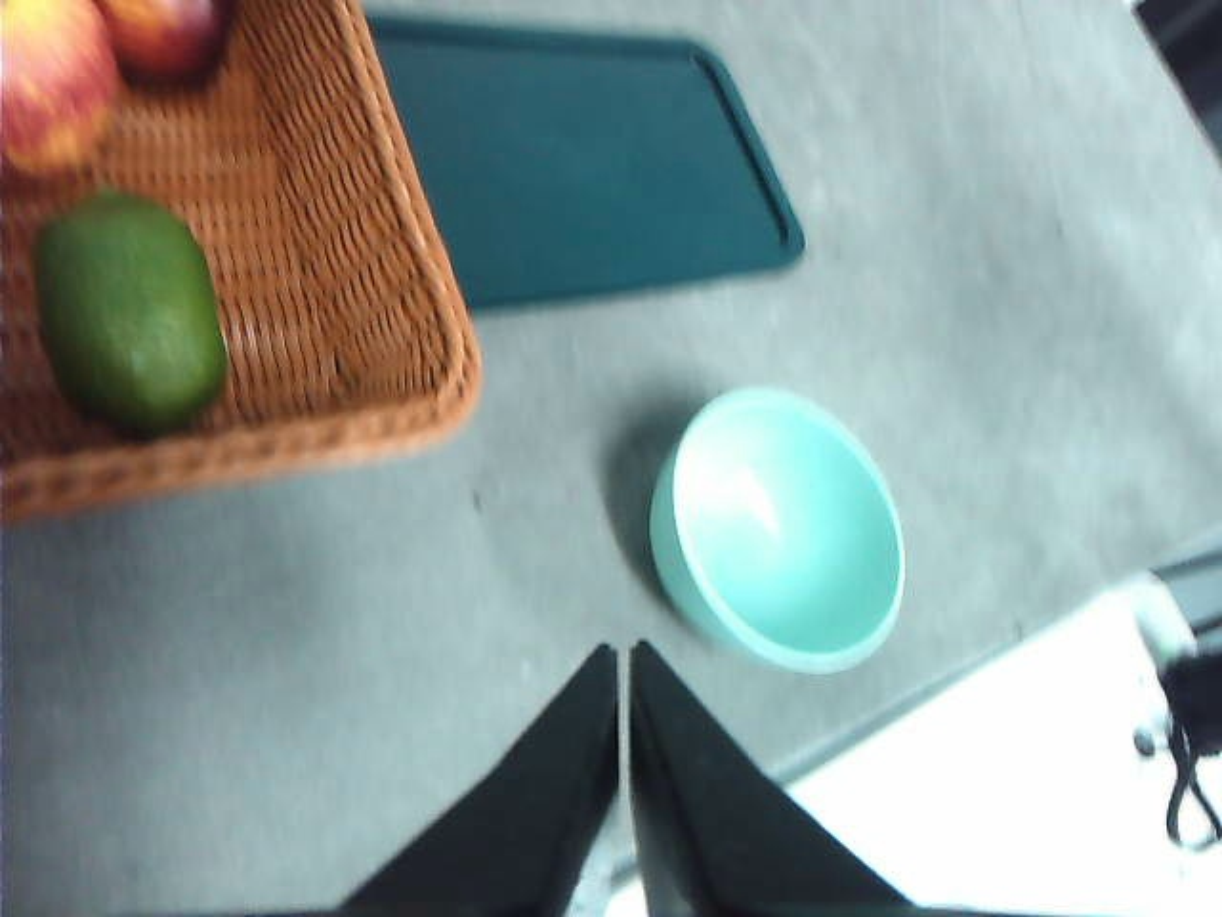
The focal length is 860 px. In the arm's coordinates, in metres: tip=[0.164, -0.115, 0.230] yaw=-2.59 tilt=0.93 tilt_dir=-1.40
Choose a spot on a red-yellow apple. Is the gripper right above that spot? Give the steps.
Red-yellow apple: at (58, 65)
Going straight down, the gripper lands at: (350, 815)
Offset right in the image ≈ -0.132 m
Offset up in the image ≈ 0.203 m
Image right, in the arm's axes = (cos(yaw), sin(yaw)) = (cos(-2.59), sin(-2.59)) = (-0.852, -0.524)
Image up, in the arm's axes = (-sin(yaw), cos(yaw)) = (0.524, -0.852)
Move = offset right * image right + offset up * image up = -0.132 * (-0.852, -0.524) + 0.203 * (0.524, -0.852) = (0.219, -0.104) m
Goal = tip + move = (0.164, -0.115) + (0.219, -0.104) = (0.383, -0.219) m
Length of the move = sqrt(0.219^2 + (-0.104)^2) = 0.242 m
Lined up (within 0.02 m)? 0.242 >= 0.02, so no
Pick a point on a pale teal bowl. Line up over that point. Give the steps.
Pale teal bowl: at (774, 524)
Going straight down, the gripper lands at: (350, 815)
Offset right in the image ≈ 0.187 m
Offset up in the image ≈ 0.142 m
Image right, in the arm's axes = (cos(yaw), sin(yaw)) = (cos(-2.59), sin(-2.59)) = (-0.852, -0.524)
Image up, in the arm's axes = (-sin(yaw), cos(yaw)) = (0.524, -0.852)
Move = offset right * image right + offset up * image up = 0.187 * (-0.852, -0.524) + 0.142 * (0.524, -0.852) = (-0.085, -0.219) m
Goal = tip + move = (0.164, -0.115) + (-0.085, -0.219) = (0.079, -0.334) m
Length of the move = sqrt((-0.085)^2 + (-0.219)^2) = 0.235 m
Lined up before the move (within 0.02 m)? 0.235 >= 0.02, so no
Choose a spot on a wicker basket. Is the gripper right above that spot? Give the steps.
Wicker basket: at (287, 167)
Going straight down, the gripper lands at: (350, 815)
Offset right in the image ≈ -0.064 m
Offset up in the image ≈ 0.245 m
Image right, in the arm's axes = (cos(yaw), sin(yaw)) = (cos(-2.59), sin(-2.59)) = (-0.852, -0.524)
Image up, in the arm's axes = (-sin(yaw), cos(yaw)) = (0.524, -0.852)
Move = offset right * image right + offset up * image up = -0.064 * (-0.852, -0.524) + 0.245 * (0.524, -0.852) = (0.183, -0.175) m
Goal = tip + move = (0.164, -0.115) + (0.183, -0.175) = (0.347, -0.290) m
Length of the move = sqrt(0.183^2 + (-0.175)^2) = 0.253 m
Lined up (within 0.02 m)? 0.253 >= 0.02, so no
